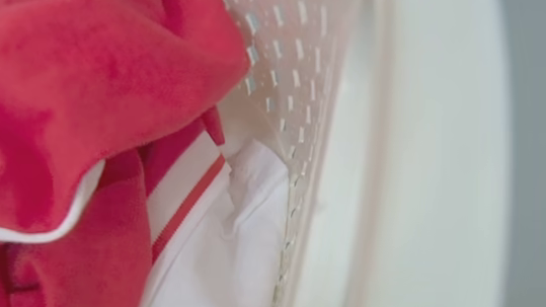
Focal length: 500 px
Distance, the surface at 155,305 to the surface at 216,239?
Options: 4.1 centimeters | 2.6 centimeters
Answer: 2.6 centimeters
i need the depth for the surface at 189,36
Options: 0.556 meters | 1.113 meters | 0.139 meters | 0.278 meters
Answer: 0.139 meters
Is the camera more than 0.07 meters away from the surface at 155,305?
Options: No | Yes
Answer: Yes
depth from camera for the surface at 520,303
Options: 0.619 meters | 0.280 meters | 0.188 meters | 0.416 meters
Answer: 0.188 meters
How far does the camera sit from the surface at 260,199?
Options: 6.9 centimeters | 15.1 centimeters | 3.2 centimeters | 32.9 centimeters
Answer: 15.1 centimeters
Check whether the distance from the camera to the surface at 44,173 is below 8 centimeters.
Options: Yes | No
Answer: No
